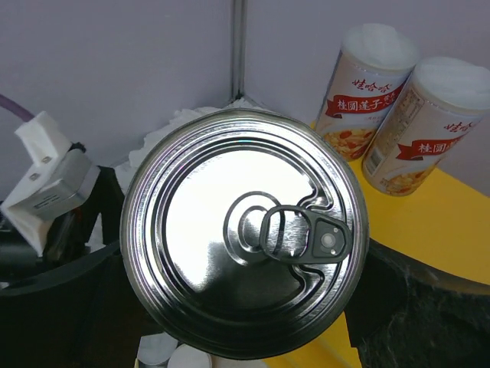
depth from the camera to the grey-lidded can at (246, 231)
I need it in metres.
0.097

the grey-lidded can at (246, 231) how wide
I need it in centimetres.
7.9

